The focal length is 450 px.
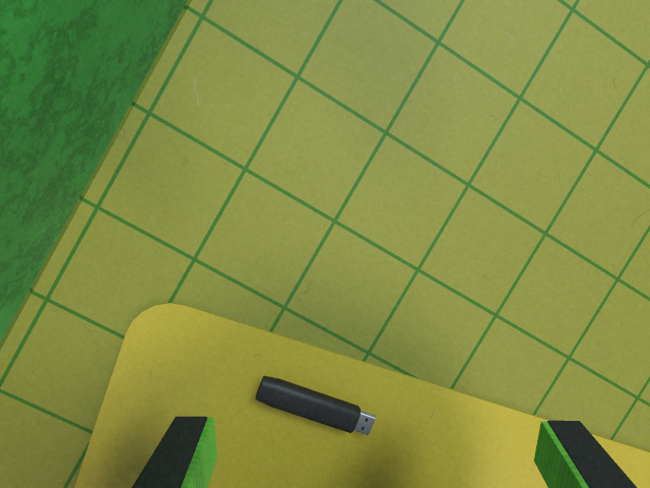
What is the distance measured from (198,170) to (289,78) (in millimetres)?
46

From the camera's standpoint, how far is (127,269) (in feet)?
0.535

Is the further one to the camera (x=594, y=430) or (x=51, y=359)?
(x=594, y=430)

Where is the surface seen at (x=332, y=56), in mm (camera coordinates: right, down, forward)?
(3, -67, 162)

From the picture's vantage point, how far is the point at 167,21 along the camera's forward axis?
2.147 feet

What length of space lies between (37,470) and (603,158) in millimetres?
246

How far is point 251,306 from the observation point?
17.0cm

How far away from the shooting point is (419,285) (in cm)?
17.6

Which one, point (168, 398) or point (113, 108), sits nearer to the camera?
point (168, 398)

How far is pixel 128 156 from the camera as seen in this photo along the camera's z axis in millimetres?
159

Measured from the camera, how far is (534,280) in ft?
0.594

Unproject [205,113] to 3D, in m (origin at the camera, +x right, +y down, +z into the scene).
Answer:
(-0.042, -0.046, 0.160)

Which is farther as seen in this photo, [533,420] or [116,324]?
[533,420]

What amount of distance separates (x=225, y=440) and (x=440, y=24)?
174 mm

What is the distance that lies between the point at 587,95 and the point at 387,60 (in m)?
0.079

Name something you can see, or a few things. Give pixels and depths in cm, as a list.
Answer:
- plug (314, 406): 16.8 cm

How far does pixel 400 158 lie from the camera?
0.555 ft

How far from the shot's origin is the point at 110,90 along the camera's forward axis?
60.2 cm
